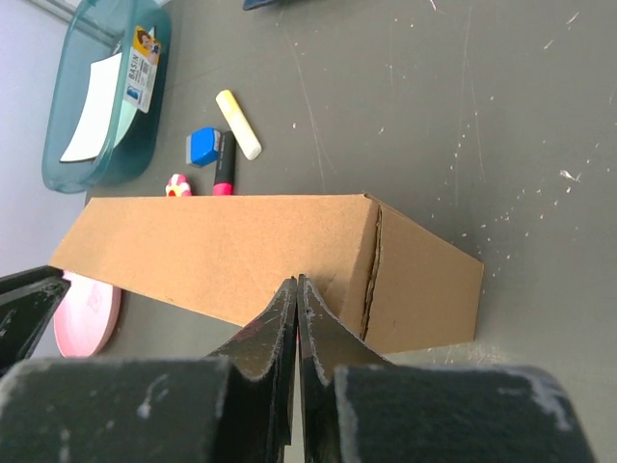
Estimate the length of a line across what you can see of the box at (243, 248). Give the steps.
Physical span ≈ 31.3 cm
Edges: (79, 217), (479, 294)
Apparent span = √((479 − 79)² + (294 − 217)²) = 407 px
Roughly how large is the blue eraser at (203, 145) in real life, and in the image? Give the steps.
Physical span ≈ 4.9 cm
Edges: (203, 128), (203, 166)
Apparent span = 166 − 128 = 38 px
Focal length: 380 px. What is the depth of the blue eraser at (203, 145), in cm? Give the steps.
Depth = focal length × physical span / apparent span = 380 × 4.9 / 38 = 49.0 cm
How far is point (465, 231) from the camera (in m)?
0.302
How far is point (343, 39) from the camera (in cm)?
41.0
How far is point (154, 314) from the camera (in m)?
0.531
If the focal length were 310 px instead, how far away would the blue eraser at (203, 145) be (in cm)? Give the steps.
Depth = focal length × physical span / apparent span = 310 × 4.9 / 38 = 40.0 cm
